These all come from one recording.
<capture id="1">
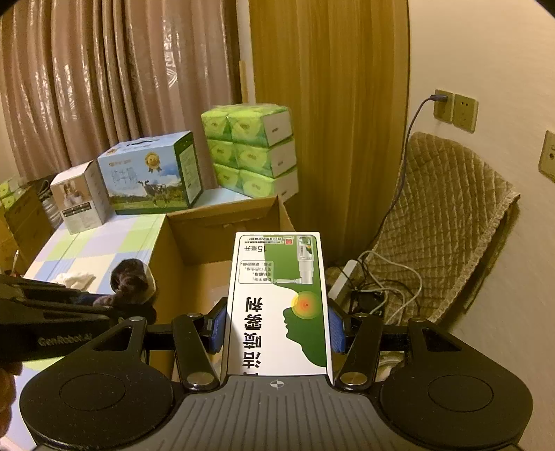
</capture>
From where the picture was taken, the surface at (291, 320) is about 11.7 centimetres away.
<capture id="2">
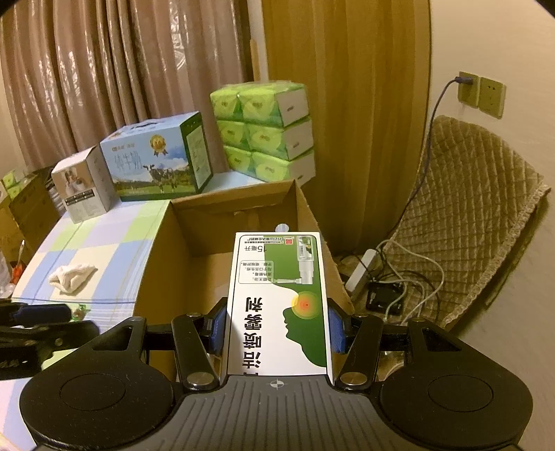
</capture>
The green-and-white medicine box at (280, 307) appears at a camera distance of 12.1 centimetres.
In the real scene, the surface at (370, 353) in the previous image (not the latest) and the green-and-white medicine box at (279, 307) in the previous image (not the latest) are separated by 6.1 centimetres, point to point.
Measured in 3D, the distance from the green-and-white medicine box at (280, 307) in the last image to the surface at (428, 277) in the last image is 72.5 centimetres.
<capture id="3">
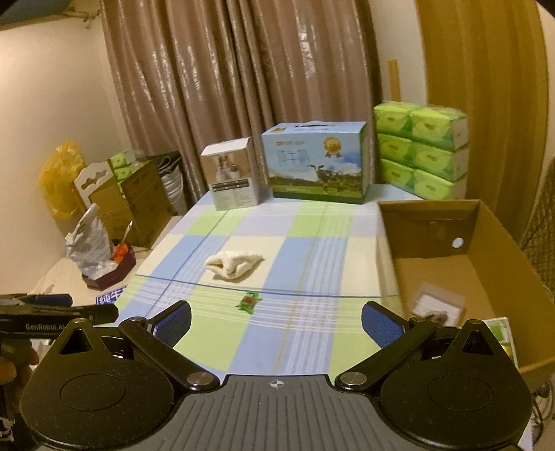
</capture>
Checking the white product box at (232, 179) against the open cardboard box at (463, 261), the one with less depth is the open cardboard box.
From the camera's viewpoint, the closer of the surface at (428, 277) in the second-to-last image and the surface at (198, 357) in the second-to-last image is the surface at (198, 357) in the second-to-last image.
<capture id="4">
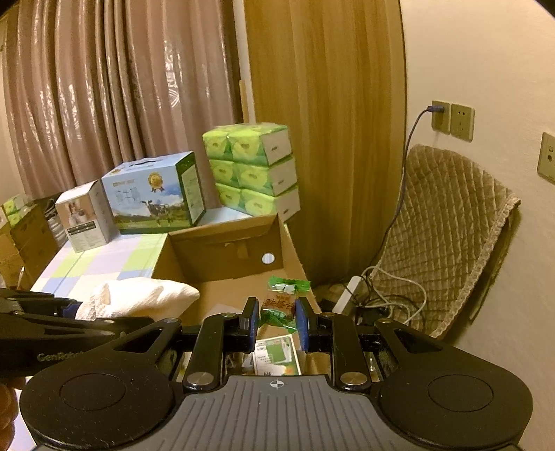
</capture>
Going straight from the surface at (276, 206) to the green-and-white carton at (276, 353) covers 41.3 centimetres.
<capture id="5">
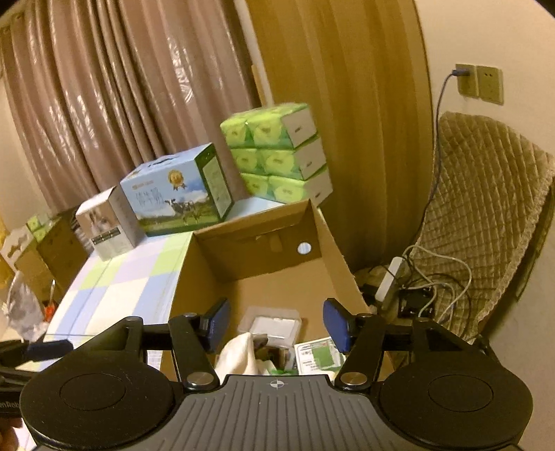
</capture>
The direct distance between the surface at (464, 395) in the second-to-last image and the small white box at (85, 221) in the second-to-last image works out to 86.2 centimetres.
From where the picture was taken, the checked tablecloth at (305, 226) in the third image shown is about 63.7 centimetres away.
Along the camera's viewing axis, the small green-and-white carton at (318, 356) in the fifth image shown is 26.9 centimetres out.
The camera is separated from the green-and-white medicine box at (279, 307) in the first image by 12.2 centimetres.
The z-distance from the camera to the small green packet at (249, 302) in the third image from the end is 45.6 centimetres.
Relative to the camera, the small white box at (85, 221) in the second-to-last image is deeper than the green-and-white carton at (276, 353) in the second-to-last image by 33.4 centimetres.
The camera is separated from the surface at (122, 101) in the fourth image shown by 124.3 centimetres.
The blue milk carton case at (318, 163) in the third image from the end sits 66.9 centimetres from the camera.
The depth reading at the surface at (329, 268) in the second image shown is 26.6 centimetres.
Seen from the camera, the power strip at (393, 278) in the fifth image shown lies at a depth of 69.9 centimetres.
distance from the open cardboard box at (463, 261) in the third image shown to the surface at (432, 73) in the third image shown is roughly 51.0 centimetres
